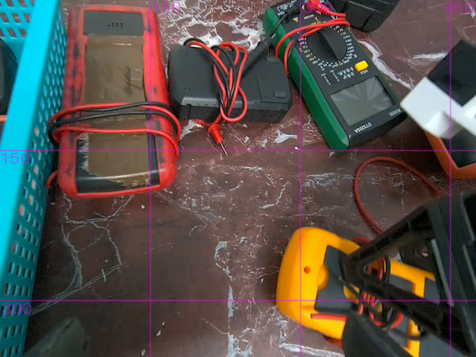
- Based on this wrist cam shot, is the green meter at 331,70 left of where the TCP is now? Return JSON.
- {"value": false}
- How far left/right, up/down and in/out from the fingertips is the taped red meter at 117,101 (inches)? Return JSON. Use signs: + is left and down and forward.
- {"left_in": 3.2, "down_in": -1.4, "forward_in": 6.5}
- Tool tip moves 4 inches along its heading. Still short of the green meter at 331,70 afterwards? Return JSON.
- {"value": true}
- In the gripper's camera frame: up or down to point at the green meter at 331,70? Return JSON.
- {"value": "up"}
